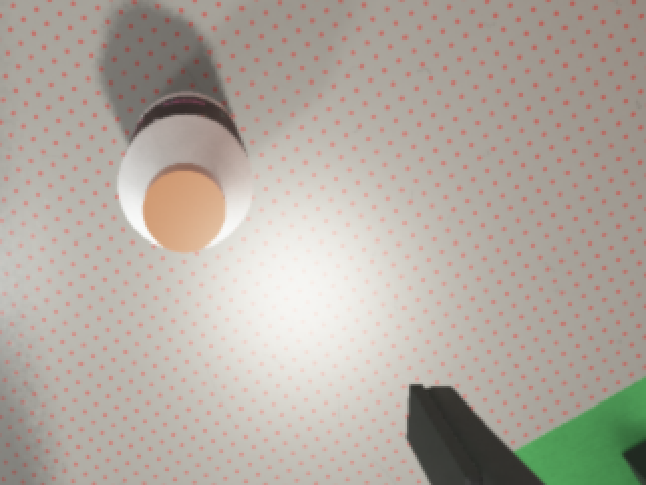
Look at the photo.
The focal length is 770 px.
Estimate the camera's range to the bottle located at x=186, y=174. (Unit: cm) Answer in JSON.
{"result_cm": 26.3}
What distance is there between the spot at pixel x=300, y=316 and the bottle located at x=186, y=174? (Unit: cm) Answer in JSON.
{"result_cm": 17.3}
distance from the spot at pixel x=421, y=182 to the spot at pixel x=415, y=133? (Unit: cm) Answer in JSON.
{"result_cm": 2.5}
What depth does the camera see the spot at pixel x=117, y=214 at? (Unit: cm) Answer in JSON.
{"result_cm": 38.6}
